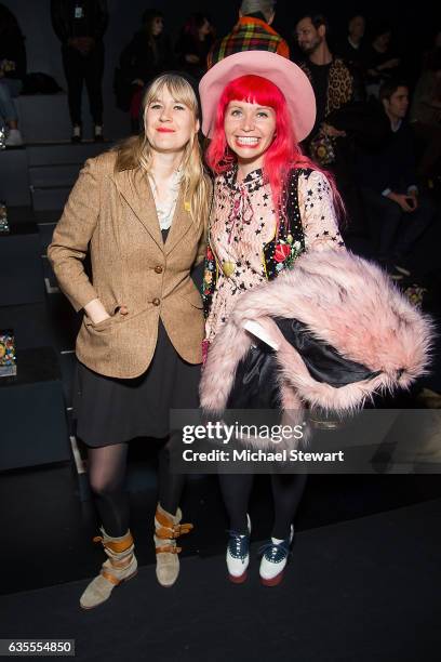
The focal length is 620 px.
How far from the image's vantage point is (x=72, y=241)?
1718 mm

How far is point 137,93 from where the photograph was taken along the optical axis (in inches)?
214

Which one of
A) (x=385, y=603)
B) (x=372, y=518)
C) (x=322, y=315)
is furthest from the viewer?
(x=372, y=518)

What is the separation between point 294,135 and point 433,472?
1543mm

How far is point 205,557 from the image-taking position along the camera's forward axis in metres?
2.10

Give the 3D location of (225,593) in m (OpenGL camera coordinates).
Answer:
(0.02, -0.83, -1.96)

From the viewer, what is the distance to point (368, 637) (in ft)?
5.91

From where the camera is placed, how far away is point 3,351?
2494 millimetres

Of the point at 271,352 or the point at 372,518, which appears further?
the point at 372,518

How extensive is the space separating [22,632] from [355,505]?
50.4 inches

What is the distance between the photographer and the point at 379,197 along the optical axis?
4613 millimetres

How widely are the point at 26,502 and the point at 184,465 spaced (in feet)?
2.62

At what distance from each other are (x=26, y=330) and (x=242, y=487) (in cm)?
217

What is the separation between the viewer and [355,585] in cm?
199

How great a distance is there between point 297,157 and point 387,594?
1.38m

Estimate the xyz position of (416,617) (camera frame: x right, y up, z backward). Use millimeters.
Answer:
(595, -867, -1870)

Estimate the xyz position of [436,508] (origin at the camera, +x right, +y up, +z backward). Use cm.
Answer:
(81, -67, -233)

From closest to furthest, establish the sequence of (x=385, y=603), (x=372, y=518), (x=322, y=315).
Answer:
(x=322, y=315) → (x=385, y=603) → (x=372, y=518)

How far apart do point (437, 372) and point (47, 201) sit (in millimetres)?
3500

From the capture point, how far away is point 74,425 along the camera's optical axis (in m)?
2.70

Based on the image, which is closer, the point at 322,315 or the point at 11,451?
the point at 322,315

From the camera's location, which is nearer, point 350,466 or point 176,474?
point 176,474

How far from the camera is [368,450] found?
8.59 feet
